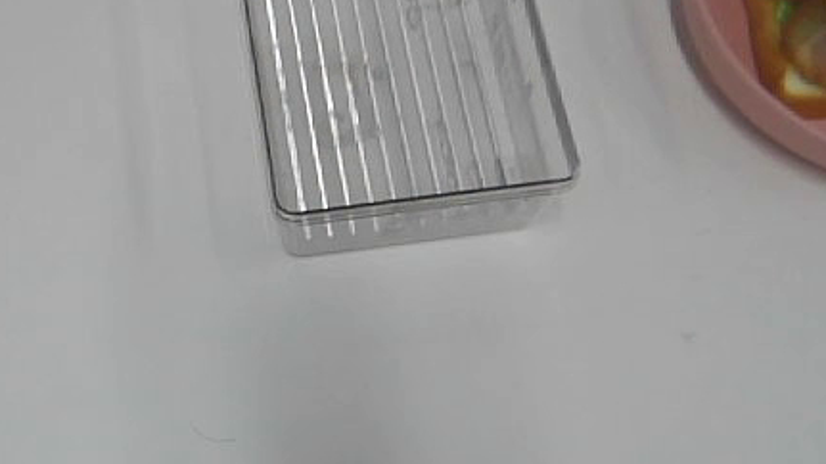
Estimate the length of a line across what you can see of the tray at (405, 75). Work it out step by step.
True size ≈ 13.8 cm
Edge pixels: (255, 72), (540, 30)
Apparent size = √((540 − 255)² + (72 − 30)²) = 288 px
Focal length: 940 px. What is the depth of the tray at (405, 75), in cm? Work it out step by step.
Distance = focal length × true size / apparent size = 940 × 13.8 / 288 = 45.0 cm
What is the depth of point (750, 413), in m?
0.416
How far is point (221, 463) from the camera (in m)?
0.407
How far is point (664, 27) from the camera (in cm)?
48.8
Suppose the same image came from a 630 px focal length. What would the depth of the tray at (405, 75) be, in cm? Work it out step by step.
Distance = focal length × true size / apparent size = 630 × 13.8 / 288 = 30.2 cm
